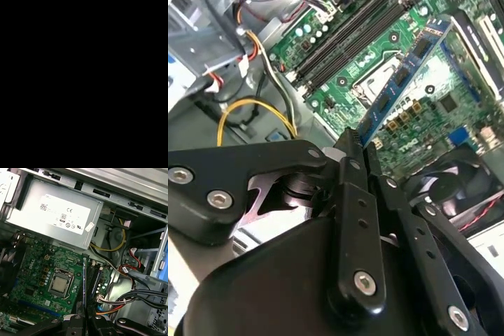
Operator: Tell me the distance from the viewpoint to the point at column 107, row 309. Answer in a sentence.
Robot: The point at column 107, row 309 sits about 33.8 centimetres away.
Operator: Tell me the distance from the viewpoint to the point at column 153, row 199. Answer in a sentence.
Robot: The point at column 153, row 199 sits about 20.5 centimetres away.
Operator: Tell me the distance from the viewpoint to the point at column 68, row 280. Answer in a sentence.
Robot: The point at column 68, row 280 sits about 34.6 centimetres away.
